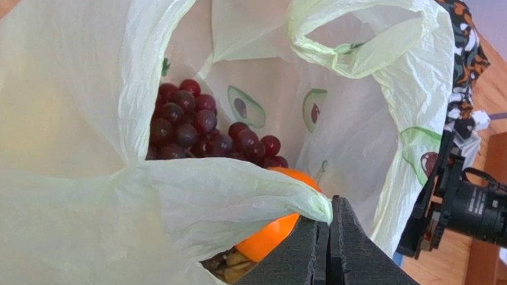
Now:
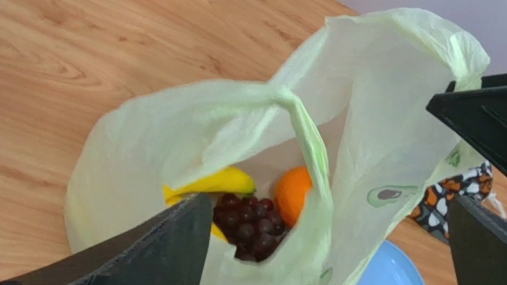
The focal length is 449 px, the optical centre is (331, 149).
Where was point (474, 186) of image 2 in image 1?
[456, 112]
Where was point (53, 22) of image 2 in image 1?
out of view
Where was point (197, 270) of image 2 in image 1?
on the gripper
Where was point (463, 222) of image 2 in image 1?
on the gripper
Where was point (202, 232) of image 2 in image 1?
on the gripper
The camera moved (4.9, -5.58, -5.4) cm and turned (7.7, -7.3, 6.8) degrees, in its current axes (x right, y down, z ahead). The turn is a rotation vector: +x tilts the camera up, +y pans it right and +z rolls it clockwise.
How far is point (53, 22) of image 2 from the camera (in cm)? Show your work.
Match in image 1: out of view, so can't triangulate
Estimated depth: about 47.5 cm
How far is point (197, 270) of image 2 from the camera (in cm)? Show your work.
Match in image 1: it moves with the camera, so can't triangulate
Estimated depth: about 13.4 cm
